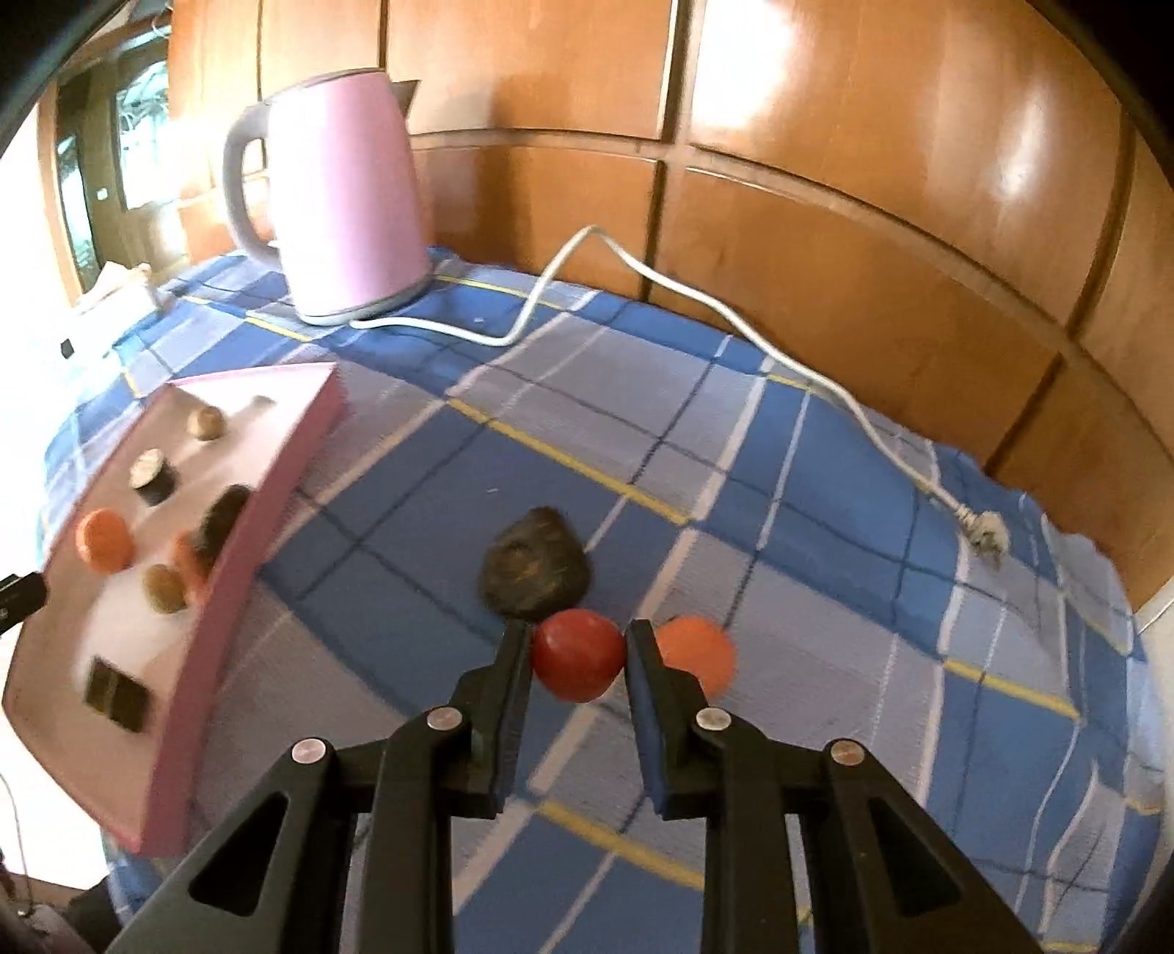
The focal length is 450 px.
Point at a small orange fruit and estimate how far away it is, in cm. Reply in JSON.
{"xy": [695, 649], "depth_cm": 15.5}
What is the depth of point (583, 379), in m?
0.302
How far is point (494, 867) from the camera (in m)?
0.123
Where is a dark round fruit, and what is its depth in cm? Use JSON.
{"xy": [533, 562], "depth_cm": 18.1}
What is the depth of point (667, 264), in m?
0.366
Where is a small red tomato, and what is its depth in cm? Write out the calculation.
Position in the image: (577, 656)
Opposite edges: (577, 608), (577, 703)
Size in pixels = 703 - 608 = 95 px
Real size: about 2.5 cm
Depth = focal length * real size / size in pixels = 450 * 2.5 / 95 = 11.8 cm
